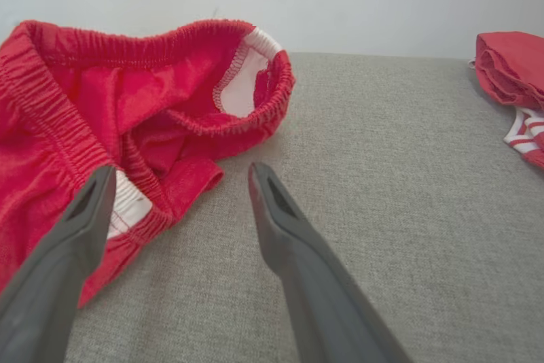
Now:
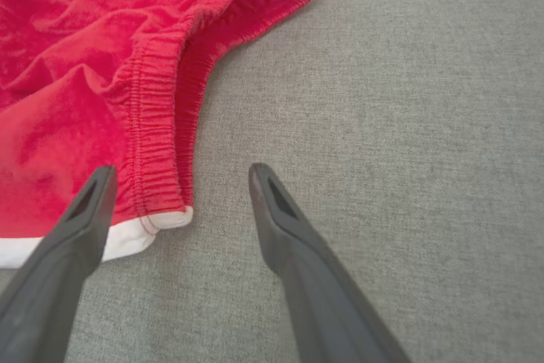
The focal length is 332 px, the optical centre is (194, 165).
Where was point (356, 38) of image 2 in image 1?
[371, 262]
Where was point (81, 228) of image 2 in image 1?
on the gripper
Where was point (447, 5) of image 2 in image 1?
[469, 223]
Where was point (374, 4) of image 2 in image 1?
[387, 210]
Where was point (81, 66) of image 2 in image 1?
hidden
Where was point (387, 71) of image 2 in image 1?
[414, 324]
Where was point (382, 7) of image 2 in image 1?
[396, 216]
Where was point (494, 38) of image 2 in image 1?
[531, 283]
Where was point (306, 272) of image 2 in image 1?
on the gripper
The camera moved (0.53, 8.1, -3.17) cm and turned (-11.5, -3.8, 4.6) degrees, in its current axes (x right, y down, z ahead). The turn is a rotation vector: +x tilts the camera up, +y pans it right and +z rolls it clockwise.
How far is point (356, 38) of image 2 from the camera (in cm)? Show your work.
Same point in image 1: (371, 262)
Lens distortion: small
With the camera's turn undone = (371, 262) rotated by (11.5, 3.8, -4.6) degrees = (398, 180)
Parallax in y = 180 - 38 = 142 px
Pixels from centre = 180 - 165 = 15 px
Depth = (focal length * move down - pixels from centre * move ahead) / parallax = (332 * 8.1 - 15 * (-3.17)) / 142 = (2689.2 - (-47.55)) / 142 = 2736.75 / 142 = 19.3 cm
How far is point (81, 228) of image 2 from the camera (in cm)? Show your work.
Same point in image 1: it moves with the camera, so can't triangulate
Depth by eye ≈ 8.4 cm
